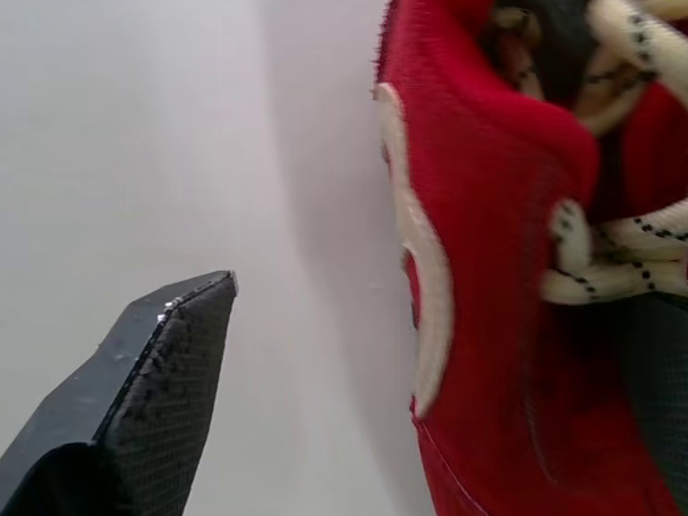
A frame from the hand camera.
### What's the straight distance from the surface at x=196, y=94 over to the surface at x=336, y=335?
roughly 64 millimeters

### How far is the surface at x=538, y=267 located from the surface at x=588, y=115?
Somewhere around 26 millimeters.

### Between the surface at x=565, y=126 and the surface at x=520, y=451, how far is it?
approx 54 millimeters

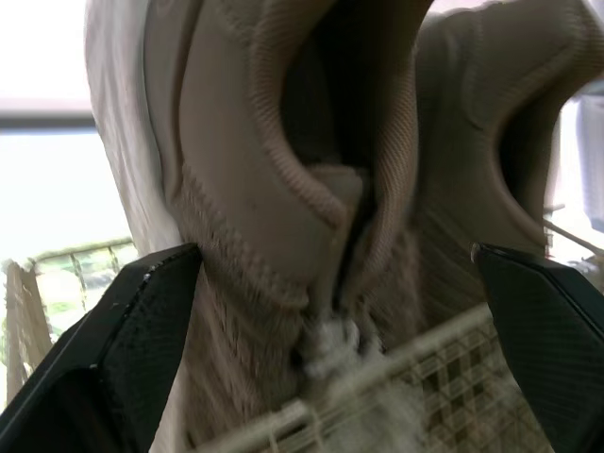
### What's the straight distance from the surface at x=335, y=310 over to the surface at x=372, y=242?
roughly 24 millimeters

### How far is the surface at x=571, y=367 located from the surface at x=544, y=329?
Somewhere around 9 millimeters.

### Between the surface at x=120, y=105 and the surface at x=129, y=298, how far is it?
approx 78 millimeters

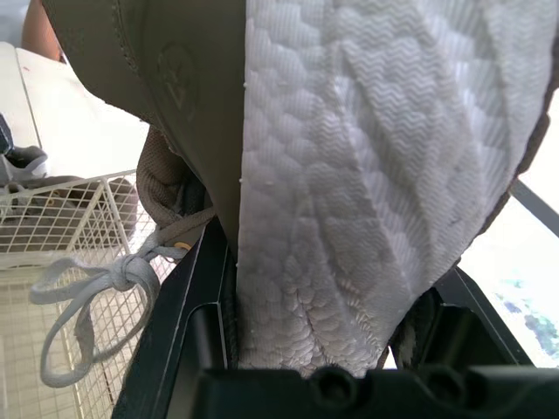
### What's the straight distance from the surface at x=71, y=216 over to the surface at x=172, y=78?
roughly 327 millimeters

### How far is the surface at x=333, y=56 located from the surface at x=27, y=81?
Somewhere around 666 millimeters.

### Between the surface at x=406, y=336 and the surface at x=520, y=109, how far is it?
approx 51 millimeters

